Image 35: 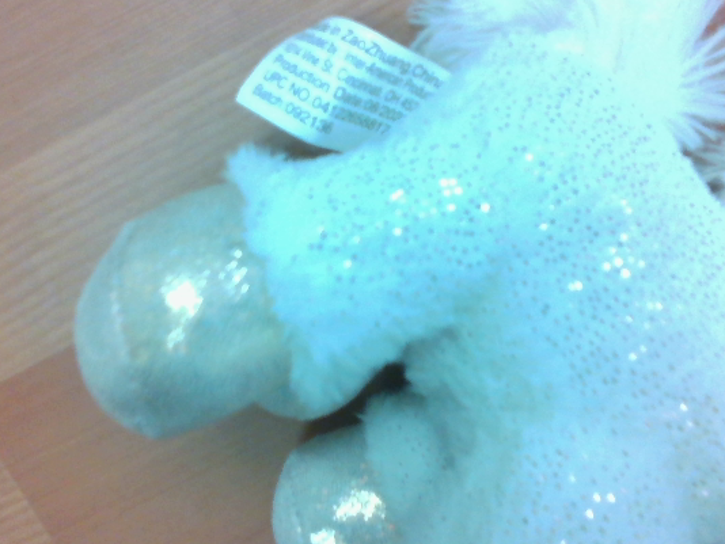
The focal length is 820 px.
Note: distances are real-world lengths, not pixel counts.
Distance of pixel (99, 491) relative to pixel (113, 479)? 0.4 centimetres
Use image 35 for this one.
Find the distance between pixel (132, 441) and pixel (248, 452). 2.2 centimetres
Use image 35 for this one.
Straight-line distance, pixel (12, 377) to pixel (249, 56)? 7.6 centimetres
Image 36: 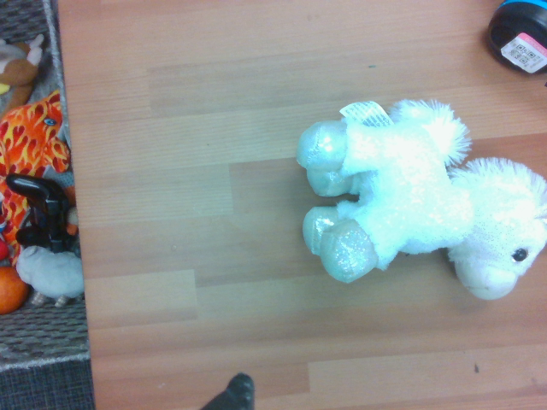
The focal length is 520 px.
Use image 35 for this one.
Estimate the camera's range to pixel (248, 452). 16.3 centimetres
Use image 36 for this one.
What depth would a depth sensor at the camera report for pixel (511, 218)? 33.4 centimetres
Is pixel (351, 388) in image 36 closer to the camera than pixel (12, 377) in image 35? Nope
